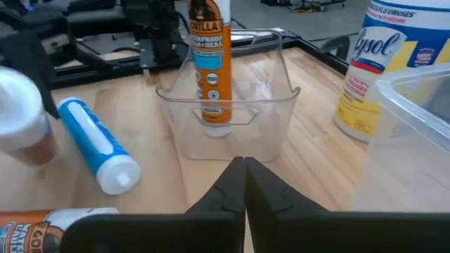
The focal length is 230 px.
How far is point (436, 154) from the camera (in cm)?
14.6
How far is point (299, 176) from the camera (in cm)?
29.3
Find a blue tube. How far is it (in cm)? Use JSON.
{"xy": [95, 143], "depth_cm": 29.4}
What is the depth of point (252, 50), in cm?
61.4
